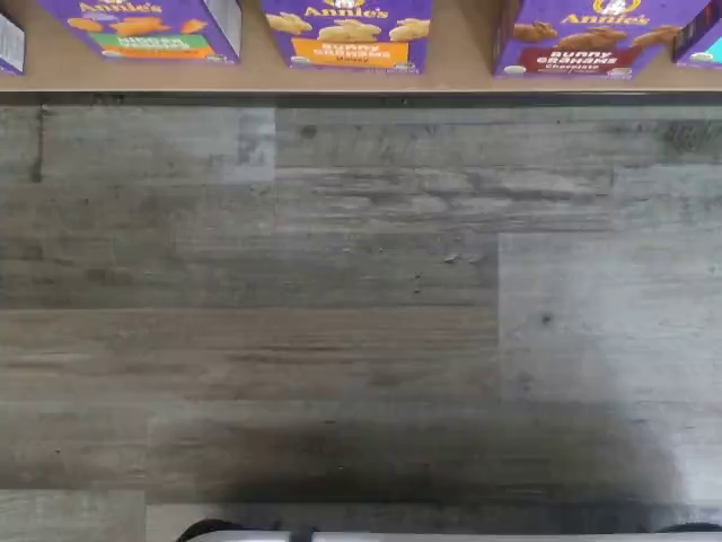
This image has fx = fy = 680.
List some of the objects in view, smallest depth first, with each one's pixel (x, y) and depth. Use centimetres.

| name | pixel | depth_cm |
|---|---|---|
| purple snack box | [570, 38] | 58.2 |
| purple snack box | [386, 36] | 59.4 |
| purple snack box | [158, 29] | 61.3 |
| brown shelf | [461, 29] | 69.3 |

